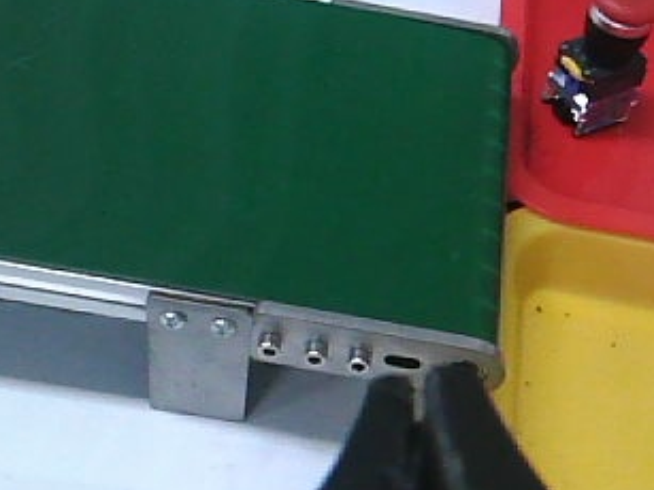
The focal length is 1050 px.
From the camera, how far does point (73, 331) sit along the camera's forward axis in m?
0.40

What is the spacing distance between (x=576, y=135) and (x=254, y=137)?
18.1 centimetres

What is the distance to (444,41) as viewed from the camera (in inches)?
16.38

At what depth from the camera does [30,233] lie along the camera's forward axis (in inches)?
13.41

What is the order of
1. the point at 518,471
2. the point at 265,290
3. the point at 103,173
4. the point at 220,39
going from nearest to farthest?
the point at 518,471
the point at 265,290
the point at 103,173
the point at 220,39

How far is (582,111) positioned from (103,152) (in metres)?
0.22

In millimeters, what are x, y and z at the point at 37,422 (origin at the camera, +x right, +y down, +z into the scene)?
(-99, 61, 380)

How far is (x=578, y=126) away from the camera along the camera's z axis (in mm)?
478

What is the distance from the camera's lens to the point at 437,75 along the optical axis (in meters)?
0.40

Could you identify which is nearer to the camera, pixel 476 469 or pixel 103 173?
pixel 476 469

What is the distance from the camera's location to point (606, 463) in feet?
1.26

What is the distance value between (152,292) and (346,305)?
0.198 ft

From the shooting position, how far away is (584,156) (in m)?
0.48

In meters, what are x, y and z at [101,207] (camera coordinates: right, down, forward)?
(-0.073, -0.012, 0.350)

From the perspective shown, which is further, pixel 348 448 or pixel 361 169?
pixel 361 169

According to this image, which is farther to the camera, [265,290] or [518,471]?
[265,290]

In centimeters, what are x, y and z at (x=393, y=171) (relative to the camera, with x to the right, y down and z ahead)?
(2.3, -2.6, 37.2)

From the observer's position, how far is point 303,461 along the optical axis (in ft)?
1.25

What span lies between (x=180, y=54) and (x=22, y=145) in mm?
69

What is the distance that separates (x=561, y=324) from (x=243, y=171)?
0.482 feet

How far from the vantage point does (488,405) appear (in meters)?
0.10

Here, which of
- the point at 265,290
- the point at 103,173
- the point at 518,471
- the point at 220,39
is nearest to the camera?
the point at 518,471

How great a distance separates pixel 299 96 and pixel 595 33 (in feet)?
0.47
